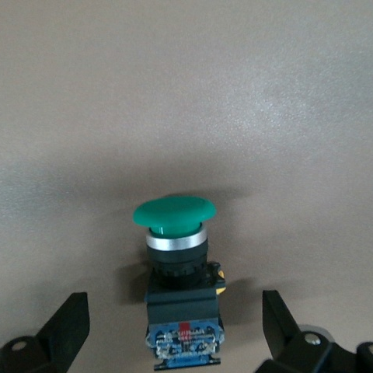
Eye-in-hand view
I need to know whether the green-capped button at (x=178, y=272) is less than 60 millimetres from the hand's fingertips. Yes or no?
yes

